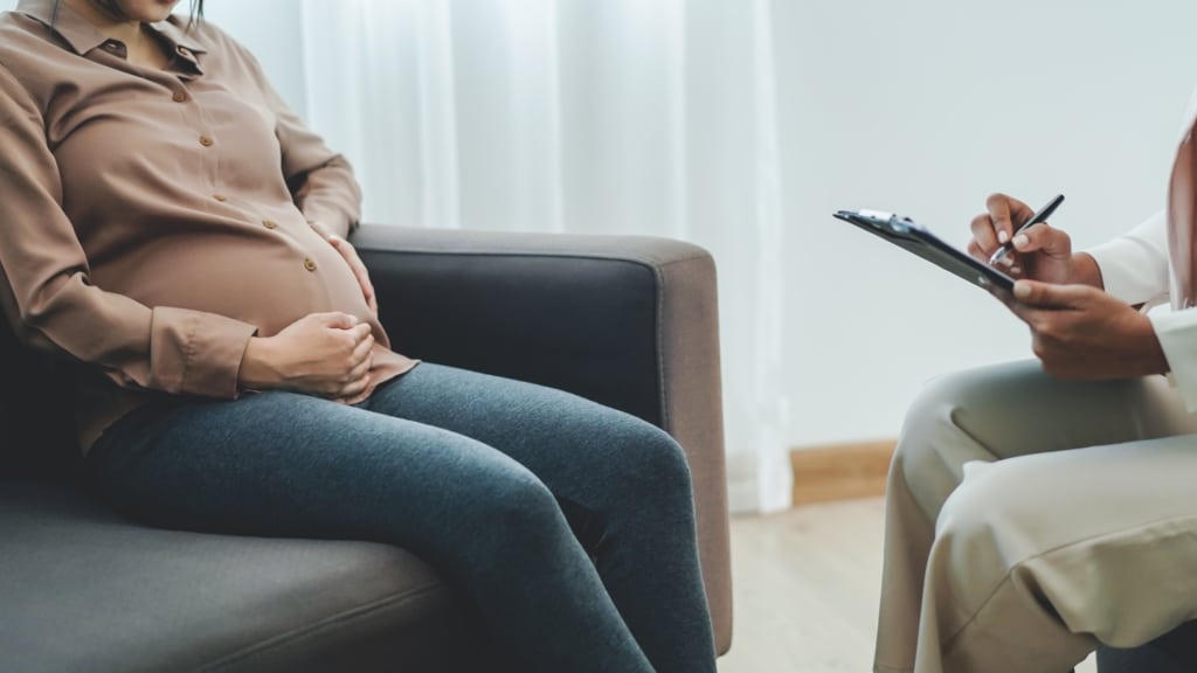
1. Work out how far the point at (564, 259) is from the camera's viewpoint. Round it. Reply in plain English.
About 2.7 m.
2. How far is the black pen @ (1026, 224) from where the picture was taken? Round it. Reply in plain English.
Depth: 2.5 m.
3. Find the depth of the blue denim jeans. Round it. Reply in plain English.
The depth is 2.2 m.
